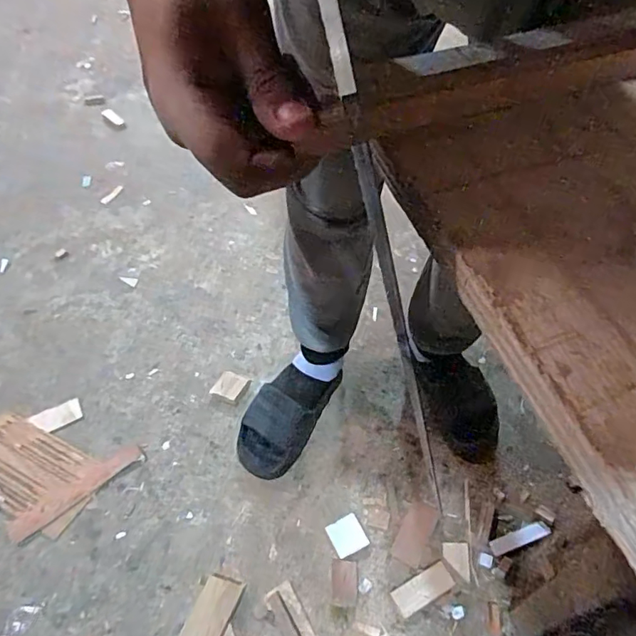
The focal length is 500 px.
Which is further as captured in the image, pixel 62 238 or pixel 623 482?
pixel 62 238

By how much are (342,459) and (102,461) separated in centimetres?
41.3

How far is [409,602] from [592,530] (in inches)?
12.07

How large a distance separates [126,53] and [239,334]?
4.378 ft

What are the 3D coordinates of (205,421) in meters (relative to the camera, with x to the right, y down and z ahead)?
(-0.201, 0.188, 0.922)

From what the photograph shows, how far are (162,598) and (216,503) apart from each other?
0.15 metres

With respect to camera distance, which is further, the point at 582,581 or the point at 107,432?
the point at 107,432

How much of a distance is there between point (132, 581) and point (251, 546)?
182mm

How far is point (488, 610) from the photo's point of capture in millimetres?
715

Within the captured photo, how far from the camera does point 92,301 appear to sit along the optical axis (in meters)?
1.12

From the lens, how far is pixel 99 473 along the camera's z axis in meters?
0.88

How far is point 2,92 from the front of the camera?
1667 mm

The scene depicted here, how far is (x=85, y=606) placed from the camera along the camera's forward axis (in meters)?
0.76

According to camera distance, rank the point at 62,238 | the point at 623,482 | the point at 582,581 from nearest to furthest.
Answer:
1. the point at 623,482
2. the point at 582,581
3. the point at 62,238

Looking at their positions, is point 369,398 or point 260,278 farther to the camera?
point 260,278

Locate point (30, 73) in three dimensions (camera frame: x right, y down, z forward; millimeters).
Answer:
(-943, -802, 1753)

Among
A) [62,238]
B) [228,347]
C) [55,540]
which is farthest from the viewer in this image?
[62,238]

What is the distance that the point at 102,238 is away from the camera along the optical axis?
1245mm

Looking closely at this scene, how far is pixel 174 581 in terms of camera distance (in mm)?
771

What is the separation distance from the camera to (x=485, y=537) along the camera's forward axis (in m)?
0.78

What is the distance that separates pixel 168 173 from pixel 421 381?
2.875 ft

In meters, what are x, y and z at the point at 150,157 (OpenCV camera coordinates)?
(-0.447, -0.431, 1.403)

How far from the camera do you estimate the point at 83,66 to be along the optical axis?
1769mm
